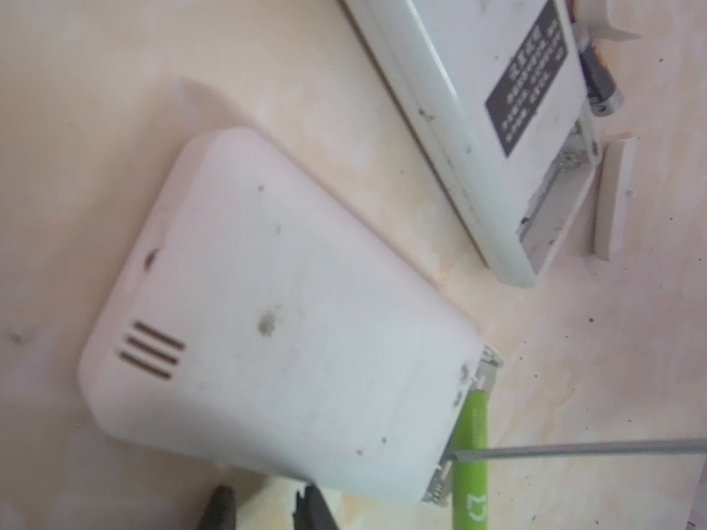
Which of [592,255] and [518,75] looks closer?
[518,75]

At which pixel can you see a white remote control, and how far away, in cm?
(277, 325), 7.3 cm

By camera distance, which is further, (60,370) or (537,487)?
(537,487)

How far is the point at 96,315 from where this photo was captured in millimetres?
65

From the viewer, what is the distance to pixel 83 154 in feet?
0.197

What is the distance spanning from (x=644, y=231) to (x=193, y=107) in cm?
26.4

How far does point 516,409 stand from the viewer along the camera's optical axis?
0.191 m

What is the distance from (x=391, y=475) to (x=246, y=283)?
0.214 ft

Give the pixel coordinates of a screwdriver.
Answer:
(607, 449)

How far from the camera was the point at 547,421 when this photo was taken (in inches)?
8.50

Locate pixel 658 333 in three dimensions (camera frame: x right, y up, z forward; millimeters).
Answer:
(192, -43, 314)

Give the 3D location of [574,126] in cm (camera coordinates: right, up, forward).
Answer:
(6.3, 3.9, 14.1)

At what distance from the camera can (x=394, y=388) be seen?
0.098m

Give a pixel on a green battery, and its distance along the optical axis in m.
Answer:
(473,469), 0.126 m

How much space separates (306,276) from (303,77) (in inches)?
1.66

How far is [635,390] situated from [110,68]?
343 mm

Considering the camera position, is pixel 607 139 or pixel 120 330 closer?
pixel 120 330

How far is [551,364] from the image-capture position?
20.8 cm

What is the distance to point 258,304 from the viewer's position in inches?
2.75

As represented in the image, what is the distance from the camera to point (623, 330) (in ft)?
0.876
